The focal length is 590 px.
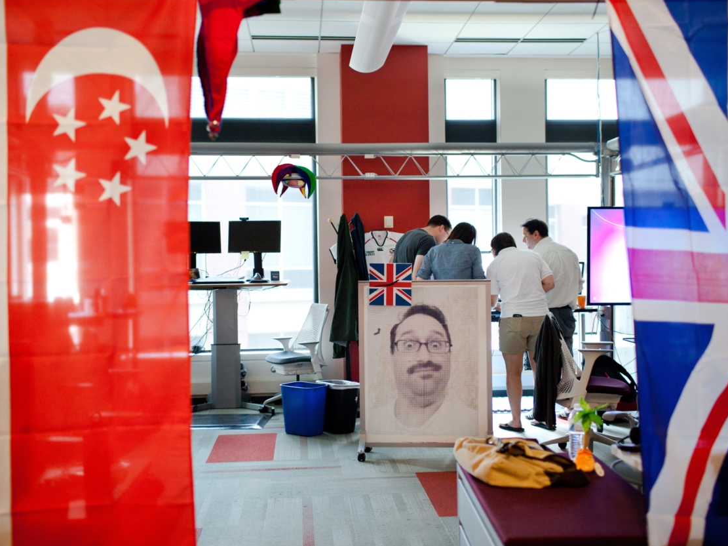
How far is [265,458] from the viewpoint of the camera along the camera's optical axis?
4.00 metres

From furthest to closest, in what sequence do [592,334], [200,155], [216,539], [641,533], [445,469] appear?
[592,334]
[200,155]
[445,469]
[216,539]
[641,533]

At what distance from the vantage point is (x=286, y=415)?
15.1ft

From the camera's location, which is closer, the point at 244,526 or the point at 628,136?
the point at 628,136

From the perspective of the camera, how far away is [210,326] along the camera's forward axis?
6739 millimetres

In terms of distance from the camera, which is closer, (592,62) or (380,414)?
(380,414)

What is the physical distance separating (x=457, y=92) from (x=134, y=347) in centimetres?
616

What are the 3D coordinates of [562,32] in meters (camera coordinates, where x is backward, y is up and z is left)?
(-6.36, 2.58, -2.13)

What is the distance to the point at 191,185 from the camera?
6.69 meters

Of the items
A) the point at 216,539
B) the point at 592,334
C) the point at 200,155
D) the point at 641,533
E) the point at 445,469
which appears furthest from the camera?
the point at 592,334

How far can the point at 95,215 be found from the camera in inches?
70.4

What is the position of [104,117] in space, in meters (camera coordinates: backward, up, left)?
(-1.79, 0.47, 0.78)

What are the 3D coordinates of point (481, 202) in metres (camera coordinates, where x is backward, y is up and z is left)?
(-7.22, 0.86, -1.44)

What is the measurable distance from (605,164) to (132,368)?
4.96 m

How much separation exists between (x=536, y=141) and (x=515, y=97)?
0.70 m

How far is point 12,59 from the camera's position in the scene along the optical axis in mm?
1774

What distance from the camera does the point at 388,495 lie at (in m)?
3.27

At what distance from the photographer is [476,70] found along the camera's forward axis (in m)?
7.06

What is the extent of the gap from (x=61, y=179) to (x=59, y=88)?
275mm

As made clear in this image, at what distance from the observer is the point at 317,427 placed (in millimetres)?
4561

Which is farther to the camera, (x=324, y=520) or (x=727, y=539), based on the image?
(x=324, y=520)

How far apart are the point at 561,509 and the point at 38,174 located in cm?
188

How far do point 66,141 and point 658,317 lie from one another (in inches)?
74.3
